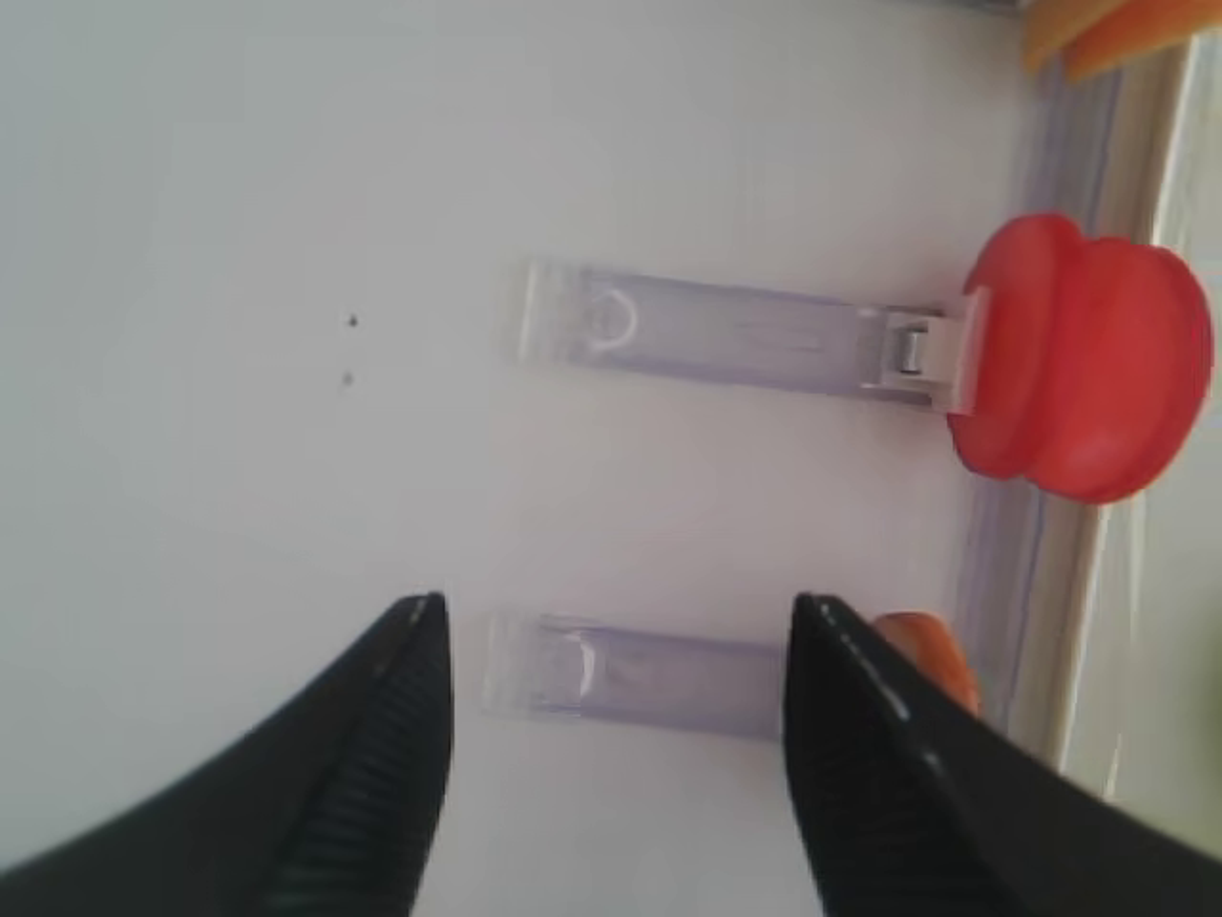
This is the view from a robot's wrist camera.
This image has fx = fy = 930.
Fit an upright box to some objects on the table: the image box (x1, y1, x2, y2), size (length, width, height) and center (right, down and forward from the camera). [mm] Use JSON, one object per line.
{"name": "clear plastic strip", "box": [521, 260, 987, 411], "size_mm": [141, 36, 56], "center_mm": [40, -41, 302]}

